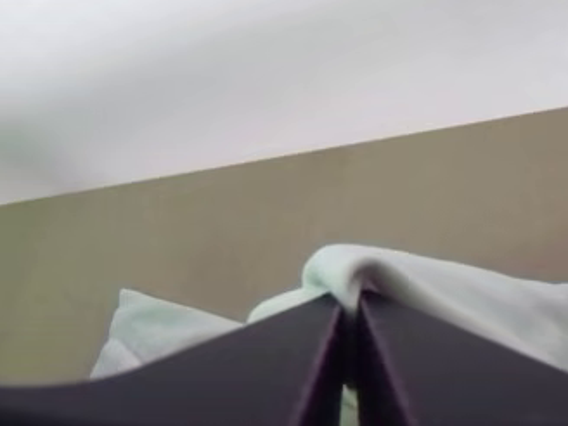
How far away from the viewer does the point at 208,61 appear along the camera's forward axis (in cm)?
53.2

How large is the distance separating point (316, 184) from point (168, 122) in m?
0.20

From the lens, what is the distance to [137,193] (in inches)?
25.17

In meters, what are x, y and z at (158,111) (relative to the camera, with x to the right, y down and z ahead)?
(-0.133, -0.104, 0.611)

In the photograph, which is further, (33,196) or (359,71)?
(33,196)

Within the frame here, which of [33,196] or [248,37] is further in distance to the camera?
[33,196]

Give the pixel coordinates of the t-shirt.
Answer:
(542,319)

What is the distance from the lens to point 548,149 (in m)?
0.40

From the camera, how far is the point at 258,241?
51.4 cm

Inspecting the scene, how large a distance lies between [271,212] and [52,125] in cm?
31.8

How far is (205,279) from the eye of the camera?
1.737 feet

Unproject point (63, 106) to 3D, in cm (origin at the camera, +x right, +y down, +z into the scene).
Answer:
(-25.0, -11.4, 63.0)

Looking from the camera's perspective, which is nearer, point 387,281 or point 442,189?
point 387,281

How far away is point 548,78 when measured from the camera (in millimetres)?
468

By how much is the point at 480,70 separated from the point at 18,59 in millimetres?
461

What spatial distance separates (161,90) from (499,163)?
0.34 meters

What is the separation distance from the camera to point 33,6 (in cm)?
49.7

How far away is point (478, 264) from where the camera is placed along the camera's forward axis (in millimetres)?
395
